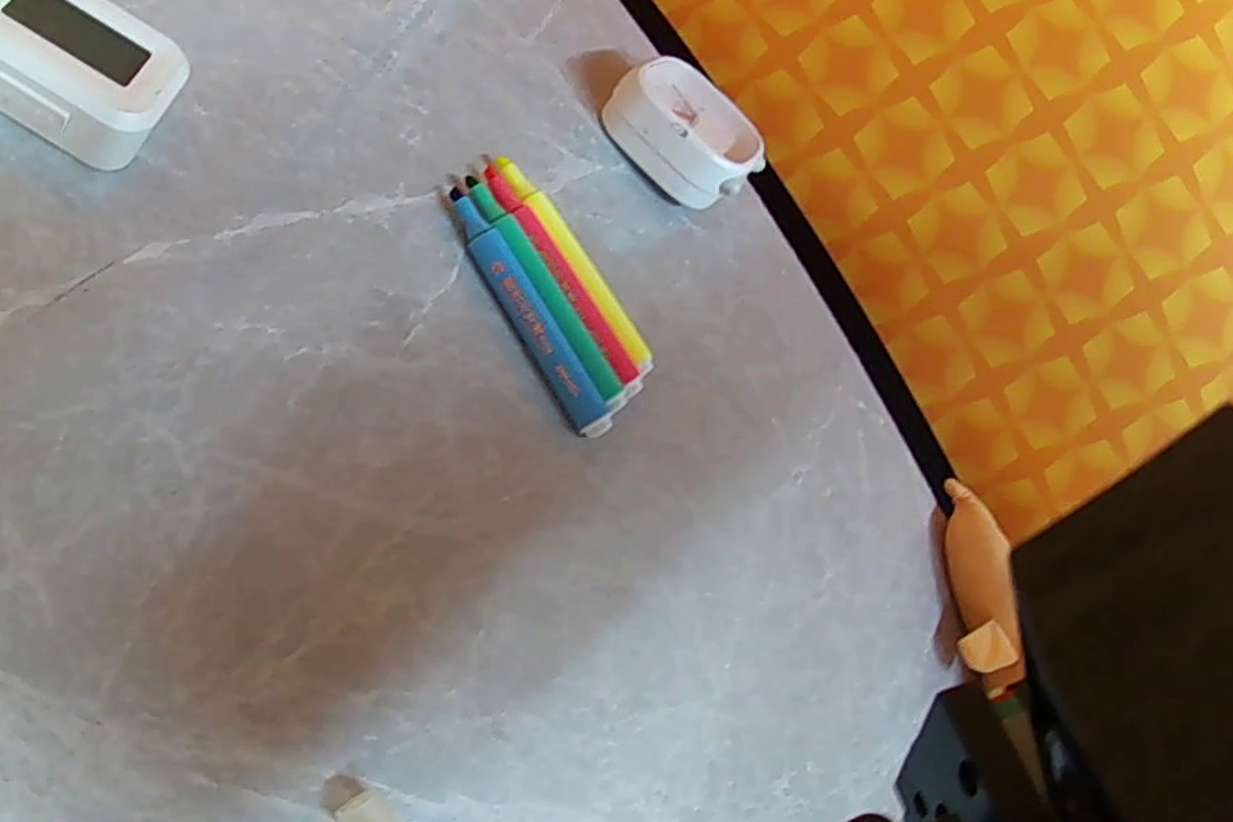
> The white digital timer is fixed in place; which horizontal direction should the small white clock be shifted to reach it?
left
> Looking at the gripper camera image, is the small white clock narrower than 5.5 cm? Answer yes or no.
no
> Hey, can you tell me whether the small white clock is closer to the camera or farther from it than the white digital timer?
farther
